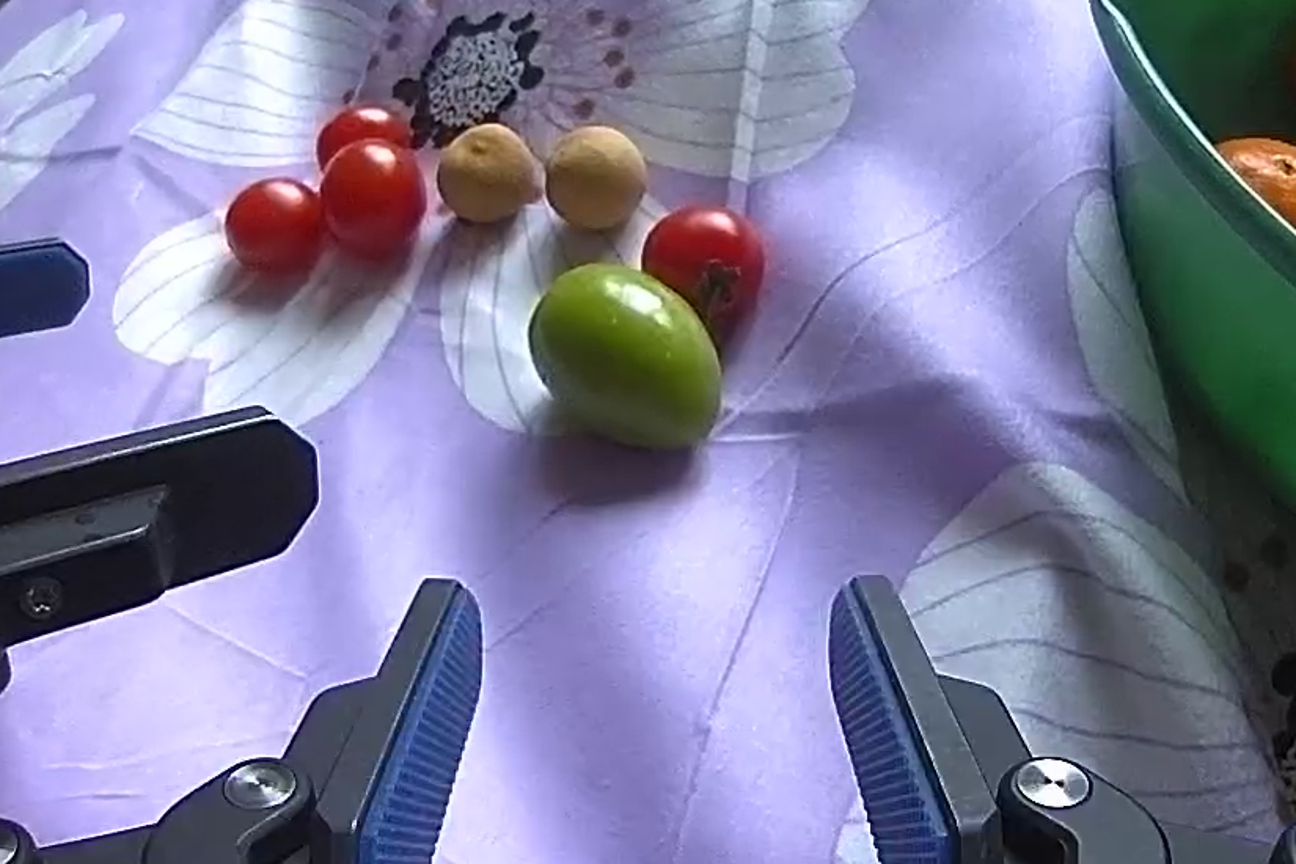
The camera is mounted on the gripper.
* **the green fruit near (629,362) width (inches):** 1.7
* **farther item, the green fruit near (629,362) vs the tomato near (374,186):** tomato
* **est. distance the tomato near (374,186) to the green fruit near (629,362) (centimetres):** 9.9
